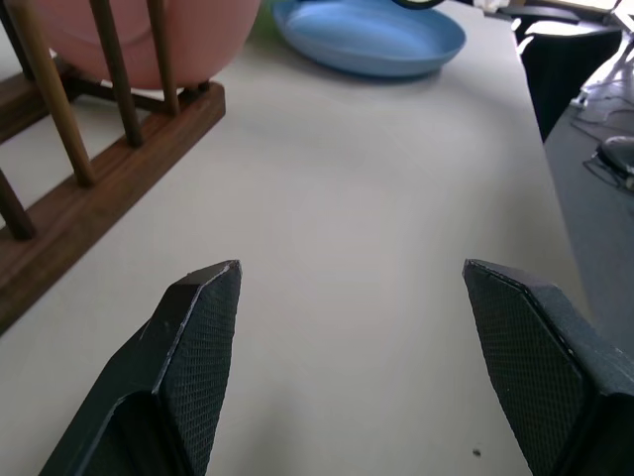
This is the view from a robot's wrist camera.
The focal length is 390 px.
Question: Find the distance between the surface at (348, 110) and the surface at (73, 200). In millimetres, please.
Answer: They're about 209 millimetres apart.

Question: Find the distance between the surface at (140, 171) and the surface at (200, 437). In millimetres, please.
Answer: They're about 175 millimetres apart.

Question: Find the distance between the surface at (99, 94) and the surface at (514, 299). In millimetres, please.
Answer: They're about 295 millimetres apart.

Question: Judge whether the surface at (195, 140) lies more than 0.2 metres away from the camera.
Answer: yes

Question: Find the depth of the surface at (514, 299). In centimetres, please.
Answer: 7.8 centimetres or so.

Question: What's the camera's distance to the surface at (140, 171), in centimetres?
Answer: About 21.0 centimetres from the camera.

